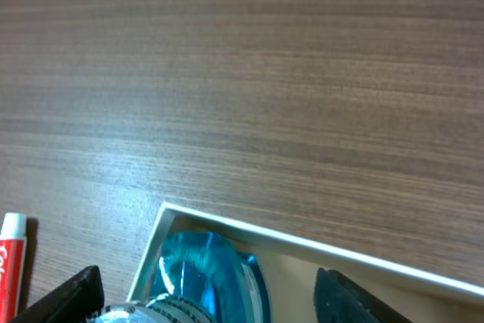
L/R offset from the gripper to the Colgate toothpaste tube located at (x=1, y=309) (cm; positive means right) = -16.8
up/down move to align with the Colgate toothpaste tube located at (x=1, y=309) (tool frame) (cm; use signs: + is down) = +13.8
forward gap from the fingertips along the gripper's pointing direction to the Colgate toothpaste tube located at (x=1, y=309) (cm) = 11.1
